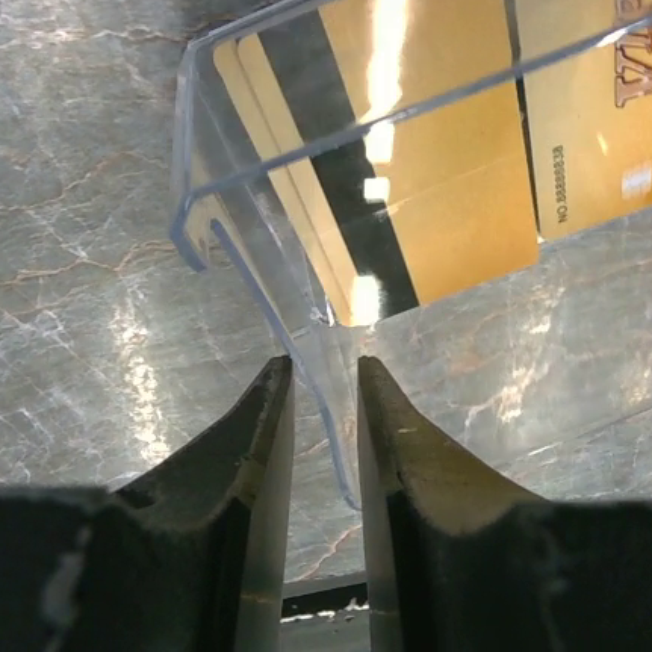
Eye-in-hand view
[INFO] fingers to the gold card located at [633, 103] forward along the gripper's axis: 0.06 meters
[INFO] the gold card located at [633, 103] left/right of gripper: right
